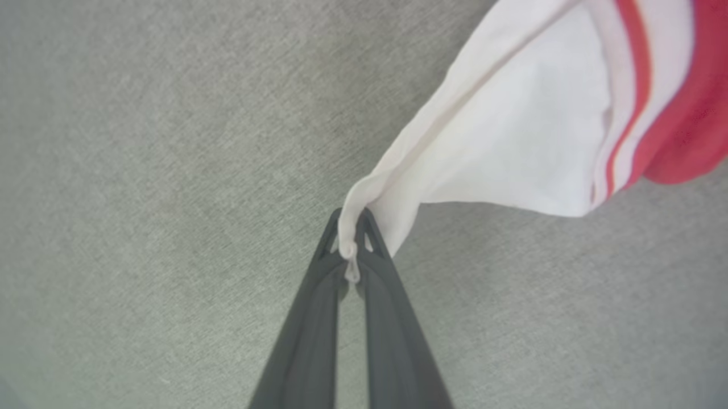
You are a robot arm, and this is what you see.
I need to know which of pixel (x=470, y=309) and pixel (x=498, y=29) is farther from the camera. Pixel (x=470, y=309)
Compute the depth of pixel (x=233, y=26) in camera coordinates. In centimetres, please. 11.6 centimetres
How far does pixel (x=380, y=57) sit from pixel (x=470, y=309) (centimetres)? 11.7 centimetres
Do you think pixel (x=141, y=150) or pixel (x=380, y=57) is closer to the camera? Pixel (x=380, y=57)
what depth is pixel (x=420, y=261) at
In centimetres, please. 12.4 centimetres
